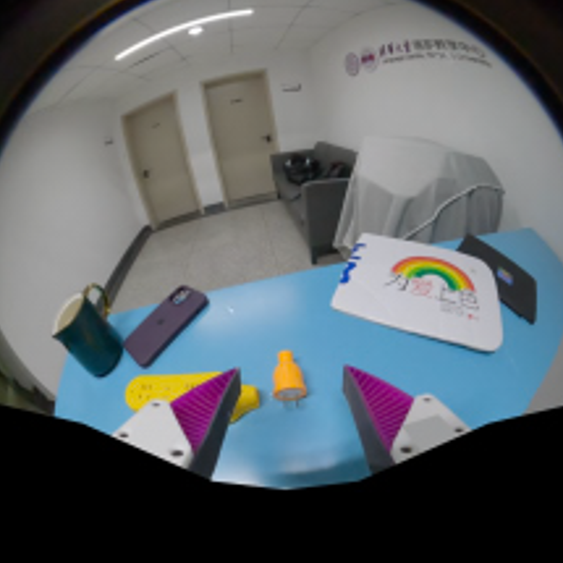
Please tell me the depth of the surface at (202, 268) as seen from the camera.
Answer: 2.05 metres
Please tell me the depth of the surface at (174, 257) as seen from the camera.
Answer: 2.32 metres
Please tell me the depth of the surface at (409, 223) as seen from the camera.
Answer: 0.65 metres
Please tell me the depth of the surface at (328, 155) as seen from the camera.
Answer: 2.41 metres
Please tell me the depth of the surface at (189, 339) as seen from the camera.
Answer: 0.31 metres
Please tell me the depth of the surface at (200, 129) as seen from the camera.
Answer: 2.47 metres
